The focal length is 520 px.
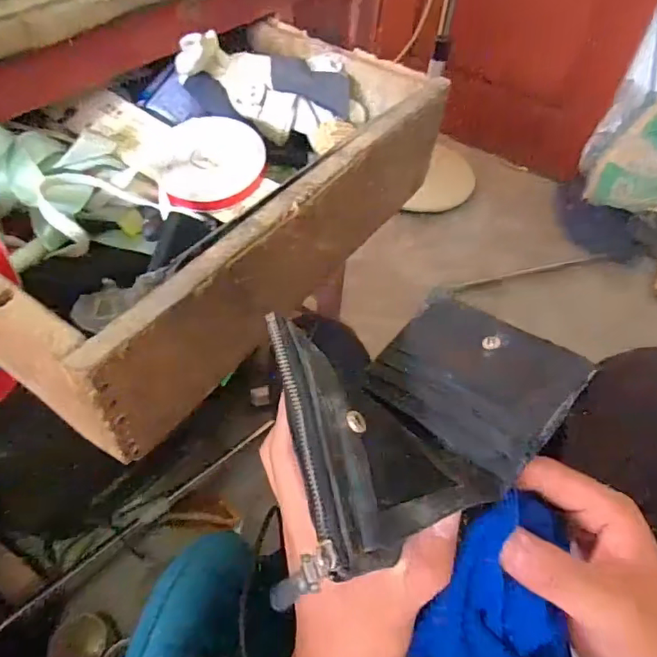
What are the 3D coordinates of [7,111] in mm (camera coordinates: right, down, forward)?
(-255, -172, 414)

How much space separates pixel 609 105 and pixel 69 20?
4.846ft

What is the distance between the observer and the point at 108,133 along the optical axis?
1.472 ft

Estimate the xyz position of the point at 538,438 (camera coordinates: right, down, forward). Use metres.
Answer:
(0.095, 0.050, 0.236)

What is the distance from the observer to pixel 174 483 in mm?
931

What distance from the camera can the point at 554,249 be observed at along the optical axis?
1.546m

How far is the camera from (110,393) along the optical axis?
0.927ft

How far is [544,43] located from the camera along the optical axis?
1.504 metres

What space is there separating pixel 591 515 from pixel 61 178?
15.60 inches

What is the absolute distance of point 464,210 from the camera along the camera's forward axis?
162.1cm

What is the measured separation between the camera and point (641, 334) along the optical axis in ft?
4.746

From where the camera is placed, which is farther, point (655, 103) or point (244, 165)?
point (655, 103)

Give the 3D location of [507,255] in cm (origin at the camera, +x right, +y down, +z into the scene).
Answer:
(54.8, -22.3, 160.1)

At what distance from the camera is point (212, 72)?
474 millimetres

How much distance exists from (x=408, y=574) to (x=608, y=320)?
1.498 meters

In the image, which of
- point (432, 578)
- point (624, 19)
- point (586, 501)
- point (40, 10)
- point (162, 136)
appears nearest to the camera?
point (432, 578)

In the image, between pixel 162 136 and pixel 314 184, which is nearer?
pixel 314 184

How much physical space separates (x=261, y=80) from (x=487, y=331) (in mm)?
328

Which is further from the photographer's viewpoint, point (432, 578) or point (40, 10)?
point (40, 10)

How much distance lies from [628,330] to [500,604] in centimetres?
145.6

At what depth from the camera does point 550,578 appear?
0.236 meters

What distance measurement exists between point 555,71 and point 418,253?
650mm

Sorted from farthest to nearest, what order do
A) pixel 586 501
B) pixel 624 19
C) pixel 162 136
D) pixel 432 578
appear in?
1. pixel 624 19
2. pixel 162 136
3. pixel 586 501
4. pixel 432 578
